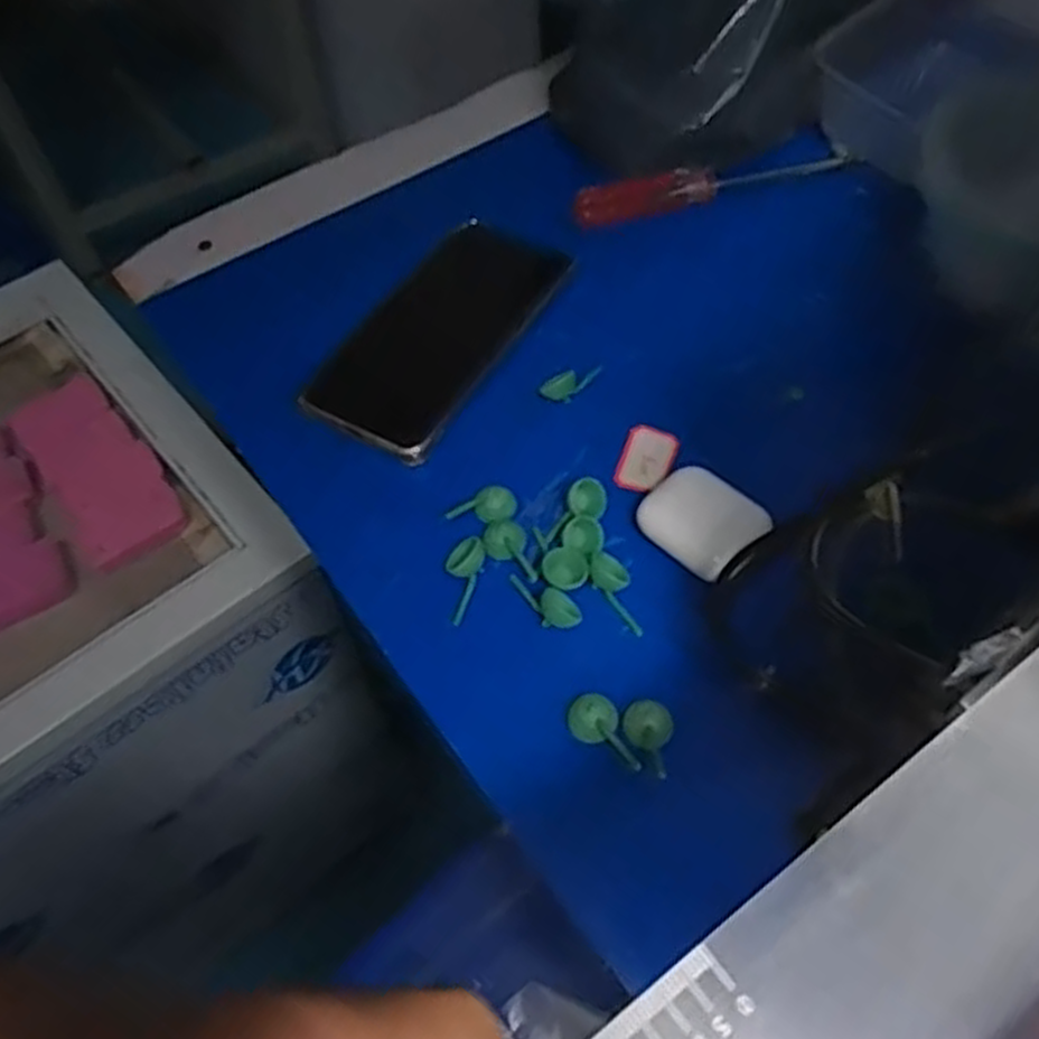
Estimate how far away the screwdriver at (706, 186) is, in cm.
53.2
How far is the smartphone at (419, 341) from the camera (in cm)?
47.2
